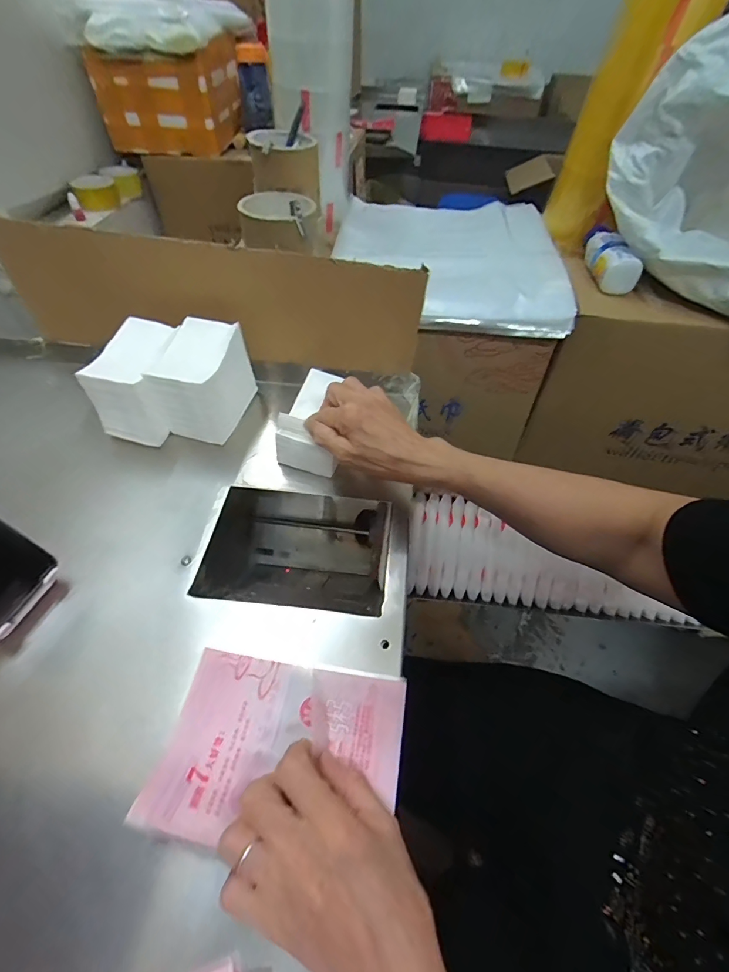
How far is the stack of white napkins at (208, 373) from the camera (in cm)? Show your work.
Edges: (200, 318), (200, 441)
Actual size ≈ 14.1 cm
Size in the image = 441 − 318 = 123 px
Focal length ≈ 420 px
Depth = focal length × actual size / size in the image = 420 × 14.1 / 123 = 48.1 cm
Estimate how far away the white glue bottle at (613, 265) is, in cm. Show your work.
Edges: (588, 233), (634, 289)
Actual size ≈ 10.4 cm
Size in the image = √((634 − 588)² + (289 − 233)²) = 72 px
Depth = focal length × actual size / size in the image = 420 × 10.4 / 72 = 60.7 cm
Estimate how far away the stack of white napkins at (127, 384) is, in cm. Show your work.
Edges: (133, 317), (133, 443)
Actual size ≈ 14.4 cm
Size in the image = 443 − 317 = 126 px
Depth = focal length × actual size / size in the image = 420 × 14.4 / 126 = 48.0 cm
